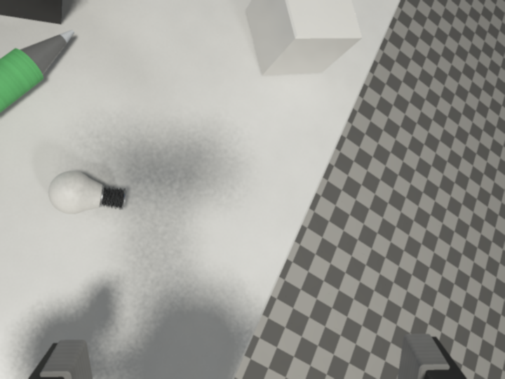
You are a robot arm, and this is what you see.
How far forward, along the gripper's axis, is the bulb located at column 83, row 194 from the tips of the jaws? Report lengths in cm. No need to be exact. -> Around 8 cm to go.
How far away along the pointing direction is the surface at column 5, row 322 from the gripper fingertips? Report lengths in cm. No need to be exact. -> 6 cm along the approach axis.
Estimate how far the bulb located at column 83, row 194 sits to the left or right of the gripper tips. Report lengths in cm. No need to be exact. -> Roughly 8 cm to the left.
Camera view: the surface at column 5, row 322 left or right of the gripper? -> Left, as far as I can tell.
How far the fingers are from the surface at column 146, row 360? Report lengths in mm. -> Looks like 99 mm.
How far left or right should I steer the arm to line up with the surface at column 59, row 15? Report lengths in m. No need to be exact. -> Looks like 0.10 m to the left.
